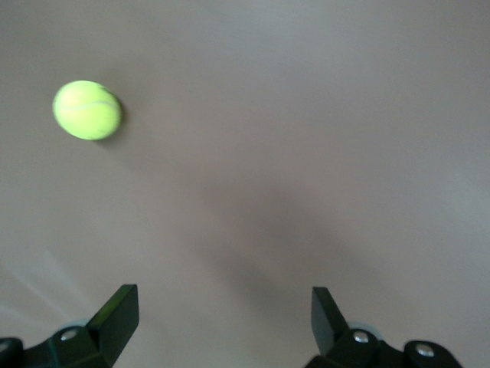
shift to point the fingers at the yellow-green tennis ball: left 17 centimeters; up 13 centimeters
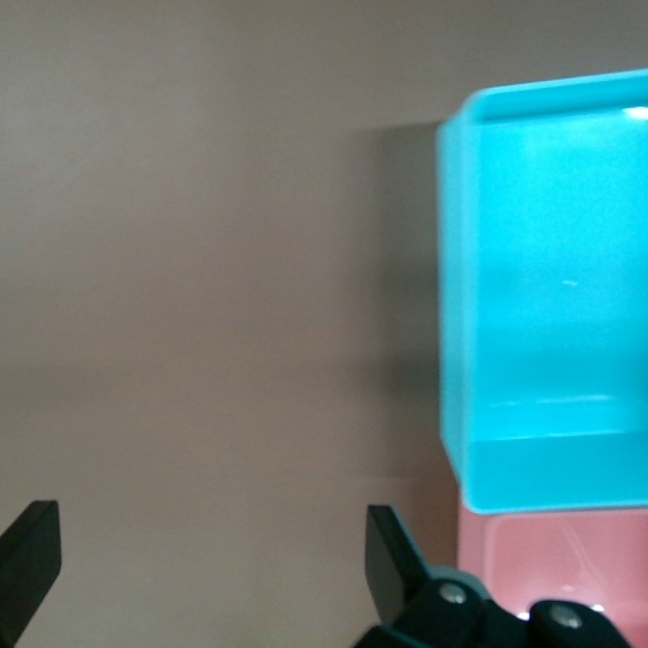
shift to point the fingers at the blue bin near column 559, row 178: right 28 centimeters; up 15 centimeters
